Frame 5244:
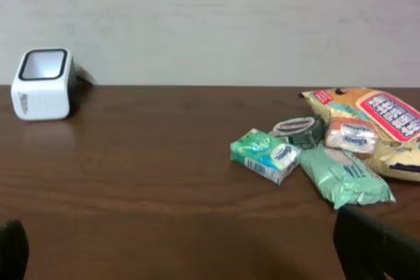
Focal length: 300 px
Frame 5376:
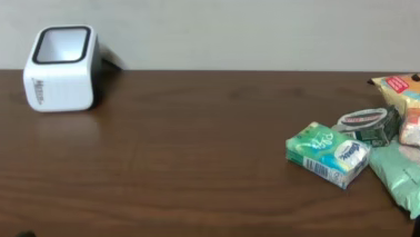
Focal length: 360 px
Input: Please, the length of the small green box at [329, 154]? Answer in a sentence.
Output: From one end to the other, the small green box at [329, 154] is roughly 7.6 cm.
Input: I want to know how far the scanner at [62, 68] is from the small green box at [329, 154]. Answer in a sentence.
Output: As the crow flies, the scanner at [62, 68] to the small green box at [329, 154] is 33.7 cm.
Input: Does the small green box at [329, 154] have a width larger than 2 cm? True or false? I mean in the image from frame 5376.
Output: True.
